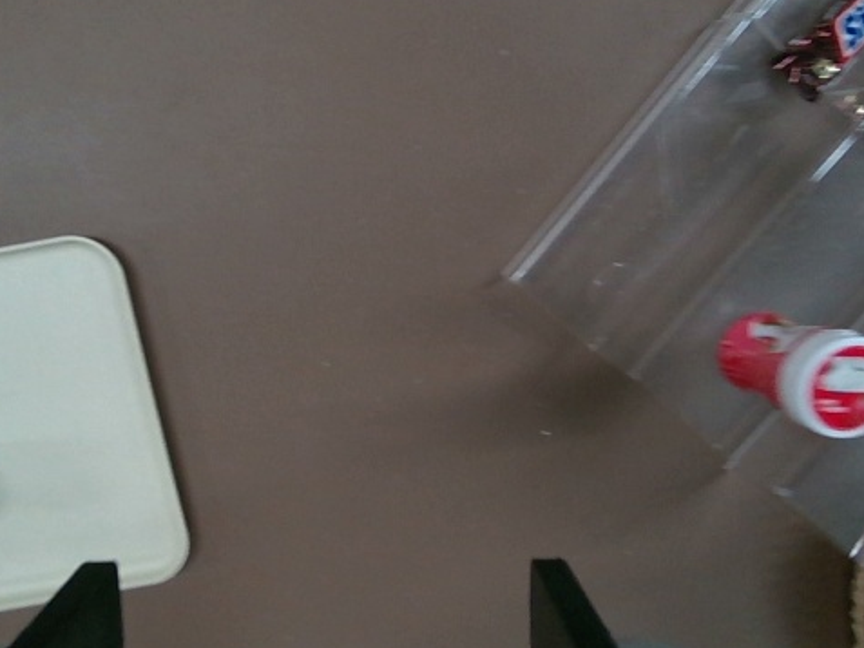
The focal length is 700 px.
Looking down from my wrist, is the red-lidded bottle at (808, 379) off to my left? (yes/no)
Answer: no
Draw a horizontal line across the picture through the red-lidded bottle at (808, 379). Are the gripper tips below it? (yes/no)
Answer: yes
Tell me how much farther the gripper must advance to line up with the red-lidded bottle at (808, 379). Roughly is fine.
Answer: 8in
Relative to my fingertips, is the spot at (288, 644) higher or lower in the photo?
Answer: lower
